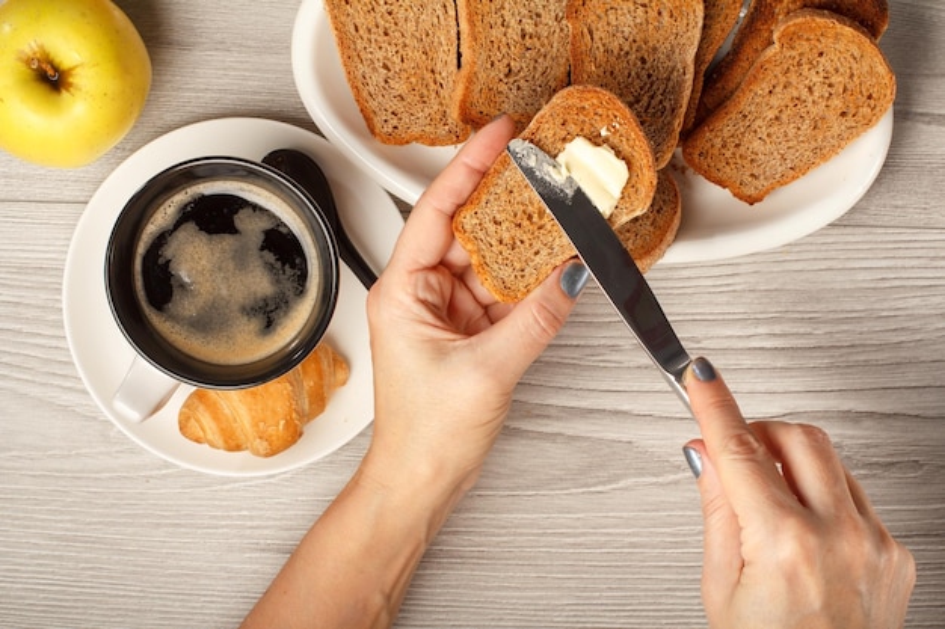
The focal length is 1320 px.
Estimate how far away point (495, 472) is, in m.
0.63
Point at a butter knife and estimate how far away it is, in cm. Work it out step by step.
Position in the image: (606, 260)
Edge pixels: (518, 139), (687, 405)
Size in the image = √((687 − 518)² + (405 − 139)²) = 315 px
Actual size ≈ 12.7 cm
Depth = focal length × actual size ÷ size in the image = 1320 × 12.7 ÷ 315 = 53.2 cm
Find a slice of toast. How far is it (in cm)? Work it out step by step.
Position in the image: (520, 211)
Edge pixels: (476, 273), (625, 106)
Size in the image = √((625 − 476)² + (273 − 106)²) = 224 px
Actual size ≈ 9.4 cm
Depth = focal length × actual size ÷ size in the image = 1320 × 9.4 ÷ 224 = 55.4 cm
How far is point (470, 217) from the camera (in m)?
0.56
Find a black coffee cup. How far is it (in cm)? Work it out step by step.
Position in the image: (219, 278)
Edge pixels: (129, 417), (286, 178)
Size in the image = √((286 − 129)² + (417 − 178)²) = 286 px
Actual size ≈ 12.5 cm
Depth = focal length × actual size ÷ size in the image = 1320 × 12.5 ÷ 286 = 57.7 cm
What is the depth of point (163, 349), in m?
0.57
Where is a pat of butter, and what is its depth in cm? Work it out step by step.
Position in the image: (595, 172)
Edge pixels: (571, 141), (616, 205)
Size in the image = √((616 − 571)² + (205 − 141)²) = 78 px
Actual size ≈ 3.2 cm
Depth = focal length × actual size ÷ size in the image = 1320 × 3.2 ÷ 78 = 54.2 cm
